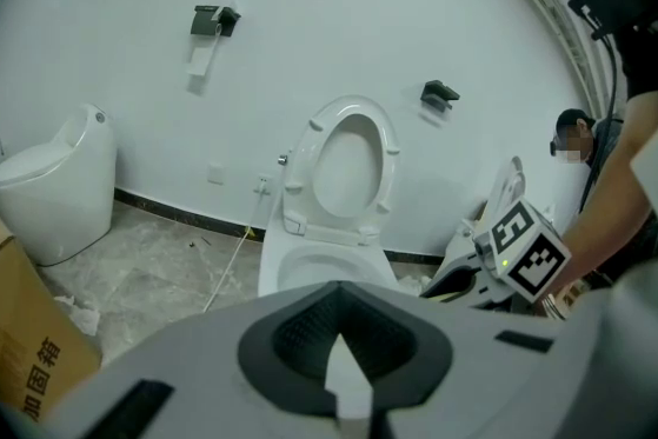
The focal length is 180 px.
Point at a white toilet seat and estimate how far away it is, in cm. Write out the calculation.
Position in the image: (344, 163)
Endpoints: (330, 241), (353, 95)
Size in pixels = √((353 − 330)² + (241 − 95)²) = 148 px
Real size ≈ 45.0 cm
Depth = focal length × real size ÷ size in pixels = 180 × 45.0 ÷ 148 = 54.7 cm
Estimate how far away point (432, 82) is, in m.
0.740
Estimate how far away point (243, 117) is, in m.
0.715
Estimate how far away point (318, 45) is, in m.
0.650
